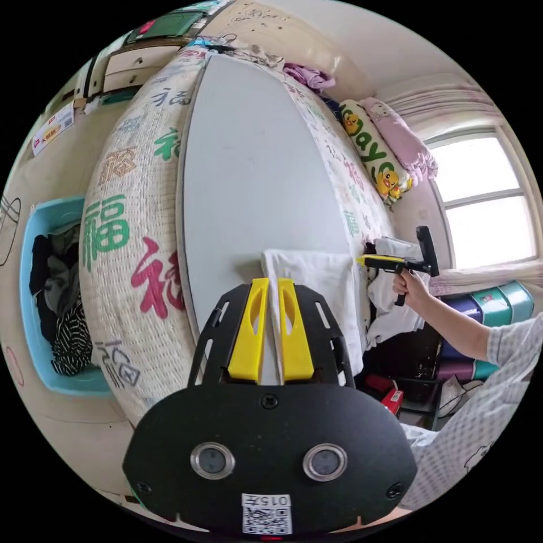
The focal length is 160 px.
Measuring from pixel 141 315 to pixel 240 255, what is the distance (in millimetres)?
156

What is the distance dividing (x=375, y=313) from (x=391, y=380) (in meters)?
0.903

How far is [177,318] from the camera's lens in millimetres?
175

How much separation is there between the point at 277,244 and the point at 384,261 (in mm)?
248

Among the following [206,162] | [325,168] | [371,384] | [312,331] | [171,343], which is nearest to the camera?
[312,331]

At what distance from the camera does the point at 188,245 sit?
182mm

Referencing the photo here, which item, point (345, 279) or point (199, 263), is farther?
point (345, 279)

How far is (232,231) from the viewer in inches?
8.70

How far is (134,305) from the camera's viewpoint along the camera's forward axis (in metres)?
0.145

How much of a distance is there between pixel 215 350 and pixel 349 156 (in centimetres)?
107.3

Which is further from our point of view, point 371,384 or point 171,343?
point 371,384

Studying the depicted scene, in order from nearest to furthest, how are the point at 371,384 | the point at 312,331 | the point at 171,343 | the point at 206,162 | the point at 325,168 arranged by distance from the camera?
the point at 312,331 < the point at 171,343 < the point at 206,162 < the point at 325,168 < the point at 371,384

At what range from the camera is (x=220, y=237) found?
0.688ft

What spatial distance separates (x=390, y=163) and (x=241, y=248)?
4.049 ft

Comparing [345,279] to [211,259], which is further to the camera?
[345,279]

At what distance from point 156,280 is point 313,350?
0.193m

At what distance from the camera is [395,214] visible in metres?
1.229

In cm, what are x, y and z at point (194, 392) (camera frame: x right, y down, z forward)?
(-3.0, 4.4, 4.6)

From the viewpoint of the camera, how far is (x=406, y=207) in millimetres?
1119

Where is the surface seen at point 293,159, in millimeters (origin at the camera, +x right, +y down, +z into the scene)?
(51, -298, 335)

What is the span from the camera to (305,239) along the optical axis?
314 millimetres

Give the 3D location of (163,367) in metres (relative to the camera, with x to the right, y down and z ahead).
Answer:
(-0.137, 0.114, 0.151)

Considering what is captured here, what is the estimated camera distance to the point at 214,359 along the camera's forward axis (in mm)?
64
